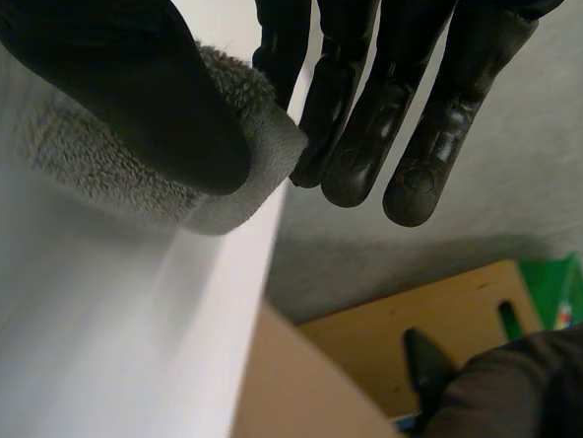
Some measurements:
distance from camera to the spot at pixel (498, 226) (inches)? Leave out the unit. 31.3
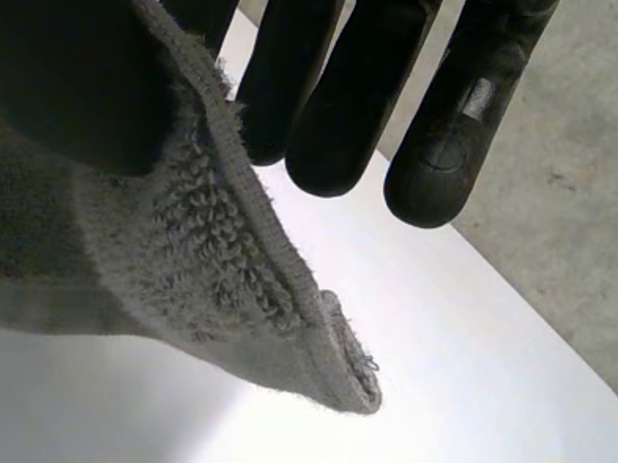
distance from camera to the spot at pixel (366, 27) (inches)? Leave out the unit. 5.0
